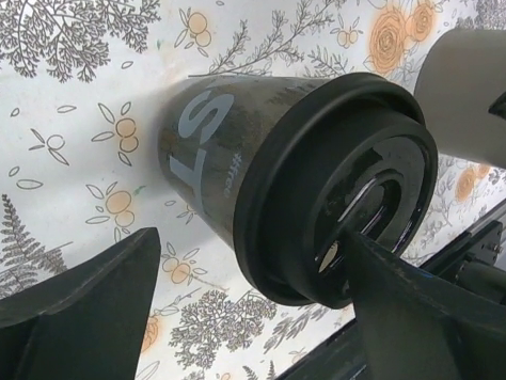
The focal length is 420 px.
Distance from the end of the fingers to the black cup at (289,163), please. [inches] Just the number. -> 1.4
